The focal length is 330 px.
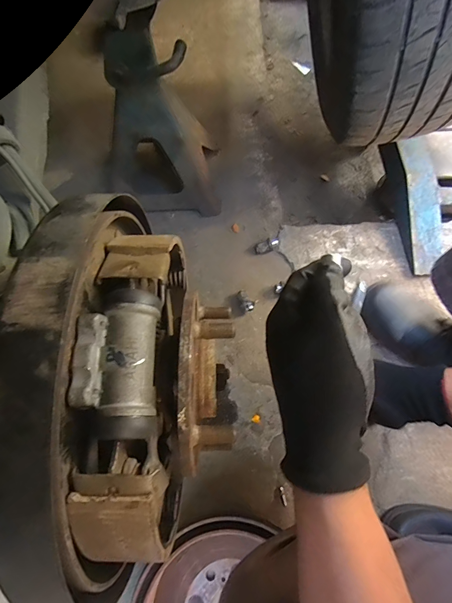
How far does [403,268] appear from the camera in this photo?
2.248ft

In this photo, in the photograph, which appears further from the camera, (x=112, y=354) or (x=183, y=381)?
(x=183, y=381)

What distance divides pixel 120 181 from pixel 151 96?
0.171m

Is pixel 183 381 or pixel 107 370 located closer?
pixel 107 370

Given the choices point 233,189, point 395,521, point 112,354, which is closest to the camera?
point 112,354

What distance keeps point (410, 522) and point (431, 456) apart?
12.1 centimetres

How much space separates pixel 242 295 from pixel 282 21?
1.079m

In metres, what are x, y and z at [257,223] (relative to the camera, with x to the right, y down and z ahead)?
(0.072, -0.177, 0.751)

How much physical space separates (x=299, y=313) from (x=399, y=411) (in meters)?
0.234

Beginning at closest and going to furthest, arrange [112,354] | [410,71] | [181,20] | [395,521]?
[112,354]
[410,71]
[395,521]
[181,20]

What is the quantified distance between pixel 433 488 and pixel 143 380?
0.589 metres

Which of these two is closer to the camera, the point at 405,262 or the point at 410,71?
the point at 410,71

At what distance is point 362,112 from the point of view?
0.460 metres

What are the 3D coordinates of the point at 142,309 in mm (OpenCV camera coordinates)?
(-45, 4, 176)

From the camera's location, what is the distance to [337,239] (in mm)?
724

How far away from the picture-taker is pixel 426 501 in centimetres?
52.5

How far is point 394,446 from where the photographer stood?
1.840 feet

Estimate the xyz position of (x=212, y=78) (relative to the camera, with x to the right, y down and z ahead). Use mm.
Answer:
(-38, -637, 945)

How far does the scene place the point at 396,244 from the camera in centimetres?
71.0

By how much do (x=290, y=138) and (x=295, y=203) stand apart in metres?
0.249

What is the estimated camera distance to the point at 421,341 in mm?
557

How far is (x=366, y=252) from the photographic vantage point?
0.705 m

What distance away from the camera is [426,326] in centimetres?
55.7
